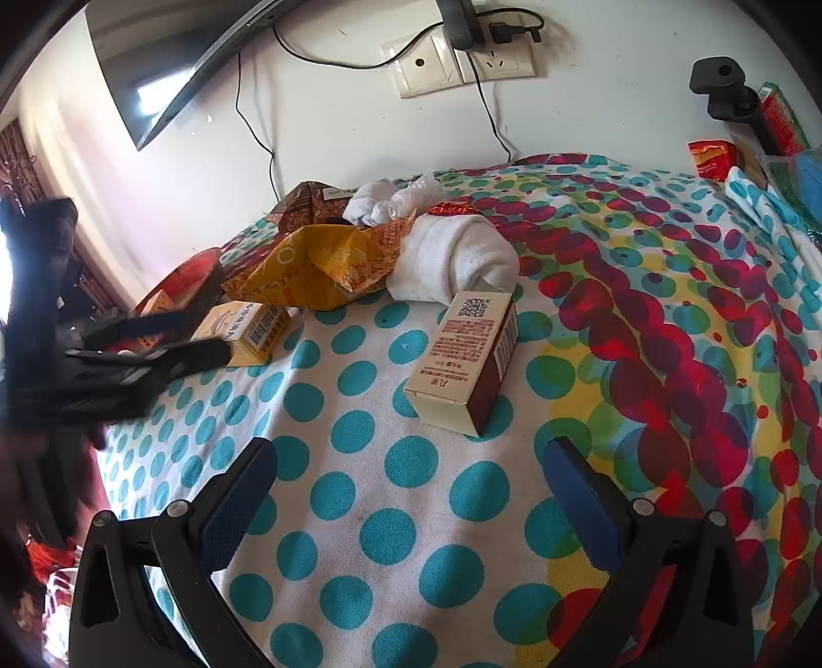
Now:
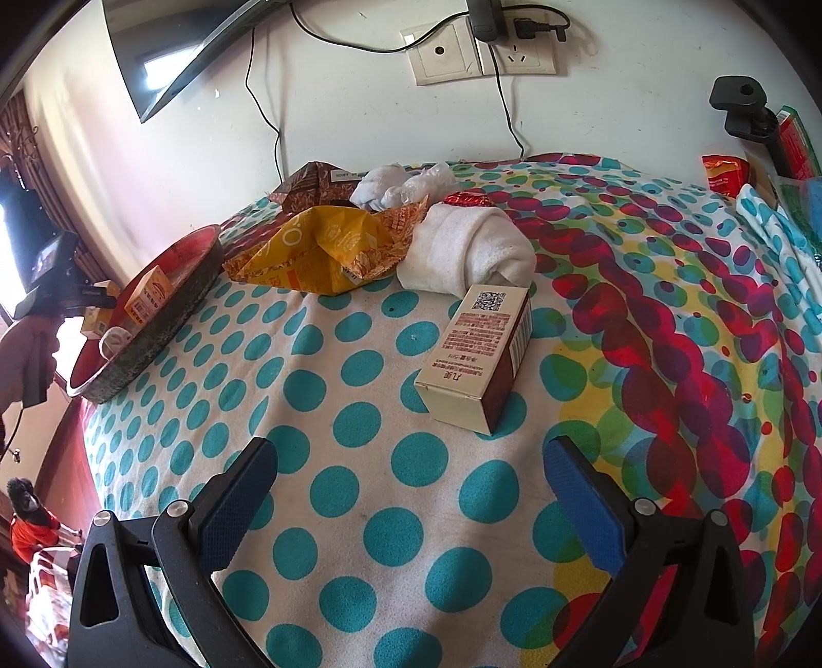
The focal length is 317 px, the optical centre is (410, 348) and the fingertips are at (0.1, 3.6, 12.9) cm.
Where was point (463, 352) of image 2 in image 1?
[449, 359]
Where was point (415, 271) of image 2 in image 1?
[403, 282]
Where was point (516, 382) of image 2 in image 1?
[503, 385]
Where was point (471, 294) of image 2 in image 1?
[456, 301]
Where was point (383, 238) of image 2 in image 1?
[373, 252]
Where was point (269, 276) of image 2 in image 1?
[267, 294]
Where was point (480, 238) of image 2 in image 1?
[461, 245]
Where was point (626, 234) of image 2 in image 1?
[613, 229]
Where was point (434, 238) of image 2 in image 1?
[419, 249]
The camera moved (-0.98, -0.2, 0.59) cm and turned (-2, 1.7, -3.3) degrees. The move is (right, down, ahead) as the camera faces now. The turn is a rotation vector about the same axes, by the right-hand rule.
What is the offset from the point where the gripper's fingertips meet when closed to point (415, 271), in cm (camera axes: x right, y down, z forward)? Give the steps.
In image 1: (403, 282)
Lens distortion: small
Without the rotation = (403, 282) rotated by (2, -1.7, 3.3) degrees = (398, 270)
Shift in x = 398 − 415 = -17 px
Pixels from centre = 398 − 410 = -12 px
Depth = (focal length × move right − pixels from centre × move ahead) ÷ shift = (317 × (-0.98) − (-12) × 0.59) ÷ (-17) = (-310.66 − (-7.08)) ÷ (-17) = -303.58 ÷ (-17) = 17.9 cm
Right of the camera = (x − centre x) × depth ÷ focal length = (415 − 410) × 17.9 ÷ 317 = 0.3 cm
Down from the camera = (y − centre y) × depth ÷ focal length = (271 − 348) × 17.9 ÷ 317 = -4.3 cm
Offset = (right, down, depth) − fingertips = (0.3, -4.3, 17.9) − (0.1, 3.6, 12.9) = (0.2, -7.9, 5.0) cm
Between the fingers? no
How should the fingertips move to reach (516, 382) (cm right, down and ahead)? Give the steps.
In image 1: (503, 385)
Lens distortion: too large to triangulate
Depth by eye ≈ 13.6 cm
Right of the camera ≈ 4.8 cm
Down from the camera ≈ 1.5 cm
Offset = (right, down, depth) − fingertips = (4.8, 1.5, 13.6) − (0.1, 3.6, 12.9) = (4.7, -2.1, 0.7) cm
Between the fingers? no
